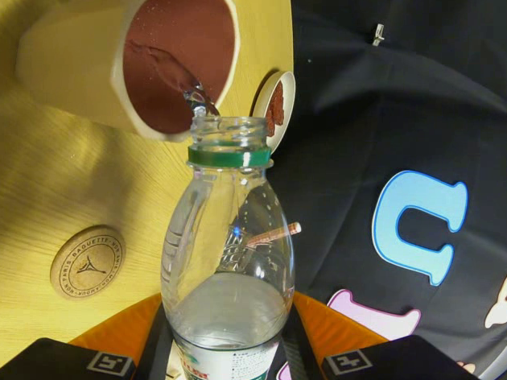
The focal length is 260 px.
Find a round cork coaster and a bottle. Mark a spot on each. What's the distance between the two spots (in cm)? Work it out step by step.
Round cork coaster: at (92, 253), depth ≈ 25.7 cm
Bottle: at (228, 257), depth ≈ 9.5 cm
Offset across the image ≈ 16.3 cm
Depth offset = 25.7 - 9.5 = 16.2 cm
Distance = √(offset across the image² + depth offset²) = √(16.3² + 16.2²) = 23.0 cm
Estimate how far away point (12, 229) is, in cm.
15.9
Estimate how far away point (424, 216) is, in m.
0.527
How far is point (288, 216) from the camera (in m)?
0.611
